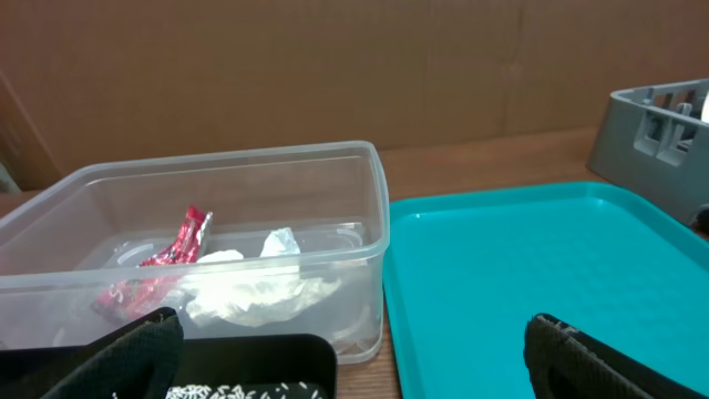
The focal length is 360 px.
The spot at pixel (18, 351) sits 24 centimetres from the camera.
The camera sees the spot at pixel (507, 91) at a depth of 59 centimetres.
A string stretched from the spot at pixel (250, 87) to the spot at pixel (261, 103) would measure 3 centimetres.
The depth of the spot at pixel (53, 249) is 34 centimetres.
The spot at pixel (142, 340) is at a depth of 8 centimetres.
